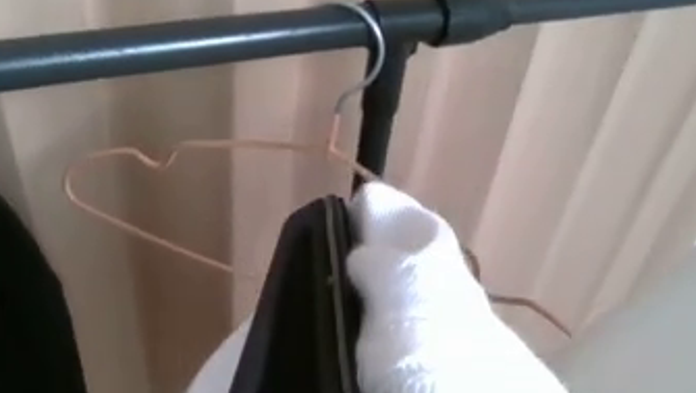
Say how far the surface at (x=167, y=344) is from the surface at (x=480, y=111). Use cm. Approximately 53.0 centimeters
Find the distance between the surface at (x=659, y=138) and the surface at (x=574, y=219). Use cm. Approximately 17.7 centimeters
What's the depth of the surface at (x=464, y=102) in this frame (cm)? Approximately 87.2 centimeters
what is distance of the surface at (x=480, y=111) to the camera
Use cm. Approximately 89.4 centimeters
Is the surface at (x=129, y=302) further back in the scene than the surface at (x=574, y=219)? True or false? False
